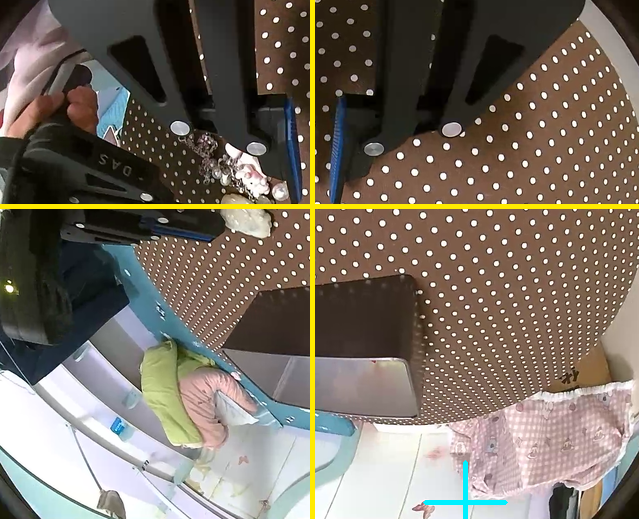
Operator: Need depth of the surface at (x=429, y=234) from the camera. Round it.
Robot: 14 cm.
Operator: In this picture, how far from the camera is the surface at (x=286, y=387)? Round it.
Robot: 23 cm.
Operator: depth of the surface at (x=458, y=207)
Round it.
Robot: 13 cm.
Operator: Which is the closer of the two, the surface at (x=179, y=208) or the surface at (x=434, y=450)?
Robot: The surface at (x=179, y=208).
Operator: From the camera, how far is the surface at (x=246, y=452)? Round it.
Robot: 132 cm.
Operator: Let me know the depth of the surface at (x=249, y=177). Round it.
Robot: 15 cm.
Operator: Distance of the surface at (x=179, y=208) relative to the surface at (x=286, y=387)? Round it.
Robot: 19 cm.
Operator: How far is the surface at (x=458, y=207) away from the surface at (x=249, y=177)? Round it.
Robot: 13 cm.
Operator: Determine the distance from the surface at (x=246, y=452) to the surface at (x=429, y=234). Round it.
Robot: 190 cm.
